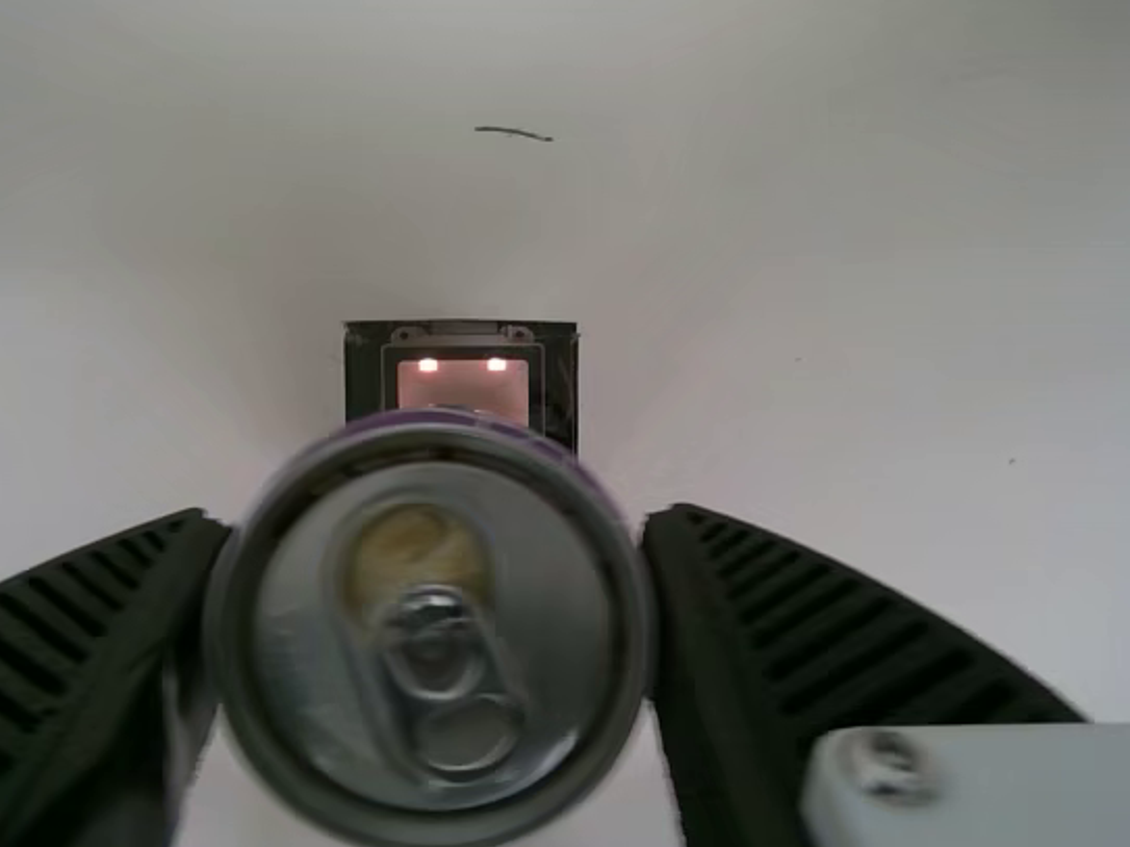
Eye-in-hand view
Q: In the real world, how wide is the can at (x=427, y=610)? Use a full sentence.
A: The true width of the can at (x=427, y=610) is 0.056 m.
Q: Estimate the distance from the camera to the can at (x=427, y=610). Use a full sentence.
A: Along the camera's viewing axis, the can at (x=427, y=610) is 0.104 m out.
